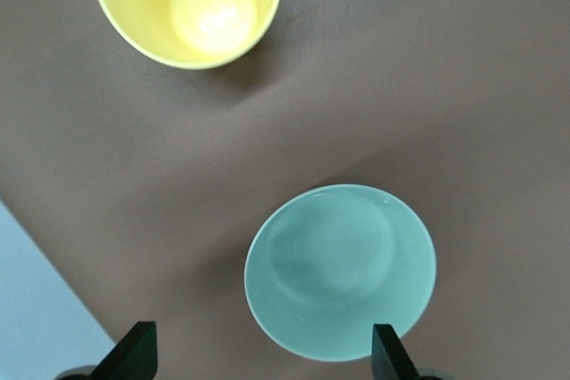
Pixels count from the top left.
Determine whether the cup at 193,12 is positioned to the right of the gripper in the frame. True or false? false
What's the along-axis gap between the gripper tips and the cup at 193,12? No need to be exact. 7 centimeters.
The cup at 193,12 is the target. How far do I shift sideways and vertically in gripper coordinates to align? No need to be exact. Left: 5 centimeters / up: 16 centimeters.
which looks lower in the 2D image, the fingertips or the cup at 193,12 The fingertips.
